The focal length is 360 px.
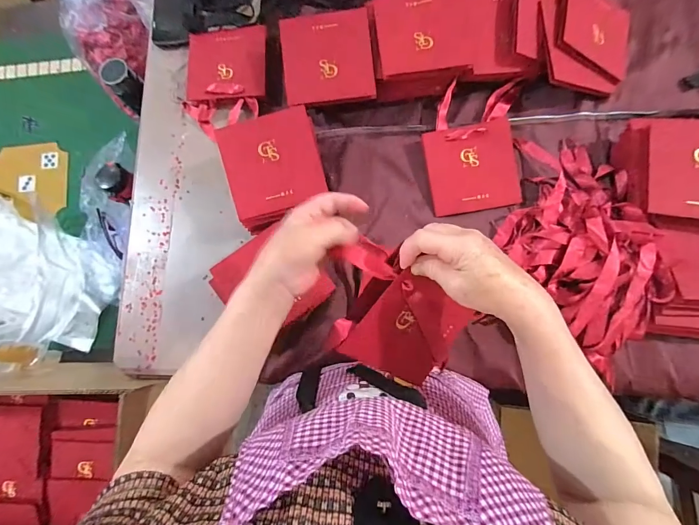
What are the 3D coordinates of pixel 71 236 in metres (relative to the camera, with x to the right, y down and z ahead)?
(-0.713, -0.066, 0.919)

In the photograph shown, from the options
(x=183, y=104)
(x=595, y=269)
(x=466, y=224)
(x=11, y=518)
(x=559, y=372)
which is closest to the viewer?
(x=559, y=372)

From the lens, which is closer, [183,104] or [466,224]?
[466,224]

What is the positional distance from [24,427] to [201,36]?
2.823 feet

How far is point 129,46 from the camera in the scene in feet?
2.68

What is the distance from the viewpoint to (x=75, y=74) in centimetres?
104.2

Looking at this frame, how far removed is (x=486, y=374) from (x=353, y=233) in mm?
321

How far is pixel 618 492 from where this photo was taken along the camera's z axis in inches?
11.48

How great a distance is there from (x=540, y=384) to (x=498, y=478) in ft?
0.37

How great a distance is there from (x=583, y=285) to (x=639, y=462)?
0.26 m

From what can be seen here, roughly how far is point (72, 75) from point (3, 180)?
35.8 centimetres

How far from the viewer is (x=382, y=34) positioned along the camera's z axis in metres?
0.57

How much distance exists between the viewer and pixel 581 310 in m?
0.49

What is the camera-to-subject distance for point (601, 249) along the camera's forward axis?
1.578 feet

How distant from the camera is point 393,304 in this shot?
1.242 feet

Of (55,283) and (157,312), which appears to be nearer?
(157,312)

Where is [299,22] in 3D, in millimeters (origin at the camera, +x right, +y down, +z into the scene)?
(-78, -377, 568)

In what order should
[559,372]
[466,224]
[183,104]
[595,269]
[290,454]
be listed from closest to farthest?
1. [290,454]
2. [559,372]
3. [595,269]
4. [466,224]
5. [183,104]

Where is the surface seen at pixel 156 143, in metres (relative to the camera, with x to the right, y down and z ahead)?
(-0.344, -0.211, 0.642)

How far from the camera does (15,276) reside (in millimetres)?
799

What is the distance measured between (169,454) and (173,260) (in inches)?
14.49

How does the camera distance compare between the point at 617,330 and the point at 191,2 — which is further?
the point at 191,2

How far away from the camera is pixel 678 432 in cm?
84.3
